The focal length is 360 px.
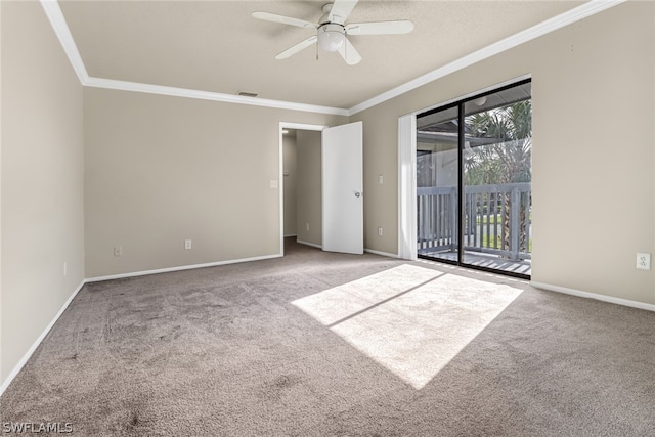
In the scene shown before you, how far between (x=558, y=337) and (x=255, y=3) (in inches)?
123

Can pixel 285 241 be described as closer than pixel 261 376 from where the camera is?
No

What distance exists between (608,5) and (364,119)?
11.0 feet

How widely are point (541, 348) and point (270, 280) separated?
2.63 metres

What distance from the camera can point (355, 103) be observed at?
5746mm

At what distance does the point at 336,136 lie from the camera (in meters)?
5.80

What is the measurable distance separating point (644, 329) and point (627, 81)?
1.82m

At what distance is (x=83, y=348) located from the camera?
2213 mm

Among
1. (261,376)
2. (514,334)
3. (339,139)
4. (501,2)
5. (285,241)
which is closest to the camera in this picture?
(261,376)

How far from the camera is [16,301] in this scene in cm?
195

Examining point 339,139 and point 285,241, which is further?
point 285,241

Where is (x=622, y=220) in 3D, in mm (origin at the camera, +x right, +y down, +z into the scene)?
(2302, 16, 2801)

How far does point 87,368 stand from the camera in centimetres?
193

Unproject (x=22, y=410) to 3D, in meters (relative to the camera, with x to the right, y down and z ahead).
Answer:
(-1.31, 0.82, 1.54)

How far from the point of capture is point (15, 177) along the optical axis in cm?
196

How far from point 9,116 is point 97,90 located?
8.93ft

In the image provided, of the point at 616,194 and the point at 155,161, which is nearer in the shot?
the point at 616,194

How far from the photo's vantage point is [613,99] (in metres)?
2.82

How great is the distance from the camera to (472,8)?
112 inches

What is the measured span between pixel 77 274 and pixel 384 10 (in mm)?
3835

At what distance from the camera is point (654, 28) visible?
260 centimetres

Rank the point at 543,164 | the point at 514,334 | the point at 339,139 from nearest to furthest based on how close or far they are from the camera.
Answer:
the point at 514,334
the point at 543,164
the point at 339,139

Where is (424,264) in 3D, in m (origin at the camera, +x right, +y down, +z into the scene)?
(1.25, 0.60, 4.66)
